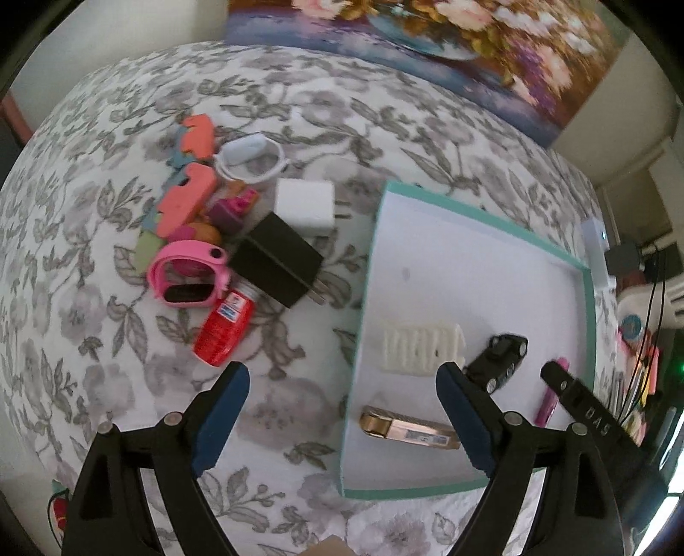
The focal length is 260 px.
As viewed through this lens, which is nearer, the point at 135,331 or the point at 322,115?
the point at 135,331

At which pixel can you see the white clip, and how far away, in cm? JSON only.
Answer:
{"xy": [421, 349], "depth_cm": 14.6}

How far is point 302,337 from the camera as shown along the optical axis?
0.594 feet

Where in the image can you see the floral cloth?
(107,342)

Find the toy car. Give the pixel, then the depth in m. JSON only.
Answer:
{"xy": [500, 359], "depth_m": 0.171}

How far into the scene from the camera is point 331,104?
0.239 metres

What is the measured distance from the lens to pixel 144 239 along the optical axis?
0.164 meters

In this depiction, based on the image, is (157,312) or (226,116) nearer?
(157,312)

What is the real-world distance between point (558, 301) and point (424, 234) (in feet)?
0.629

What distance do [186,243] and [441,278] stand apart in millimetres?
192

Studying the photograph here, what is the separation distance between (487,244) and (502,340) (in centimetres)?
9.3

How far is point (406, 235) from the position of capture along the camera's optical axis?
0.688ft

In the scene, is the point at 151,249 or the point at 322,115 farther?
the point at 322,115

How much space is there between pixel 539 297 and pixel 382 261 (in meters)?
0.183

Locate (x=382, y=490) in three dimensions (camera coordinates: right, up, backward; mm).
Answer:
(29, -139, -145)

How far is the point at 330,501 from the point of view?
0.153 m

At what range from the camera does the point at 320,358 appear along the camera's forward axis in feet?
0.589

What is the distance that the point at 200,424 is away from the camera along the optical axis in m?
0.067

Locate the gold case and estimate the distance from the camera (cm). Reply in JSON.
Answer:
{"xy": [406, 432], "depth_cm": 15.4}

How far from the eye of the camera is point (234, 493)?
143 mm

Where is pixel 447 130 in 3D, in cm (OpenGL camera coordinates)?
(13.1, 20.1, -25.9)
